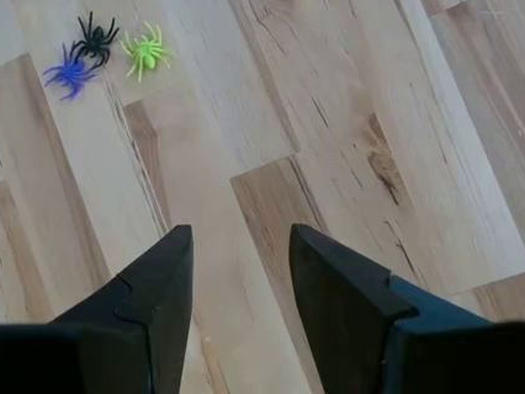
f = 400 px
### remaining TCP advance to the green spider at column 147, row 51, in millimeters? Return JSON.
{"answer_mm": 152}

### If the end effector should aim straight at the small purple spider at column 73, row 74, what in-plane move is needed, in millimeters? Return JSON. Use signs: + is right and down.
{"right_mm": -94, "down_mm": -26}

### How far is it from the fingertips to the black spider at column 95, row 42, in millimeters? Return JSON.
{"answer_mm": 185}

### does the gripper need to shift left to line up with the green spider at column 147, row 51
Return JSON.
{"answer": true}

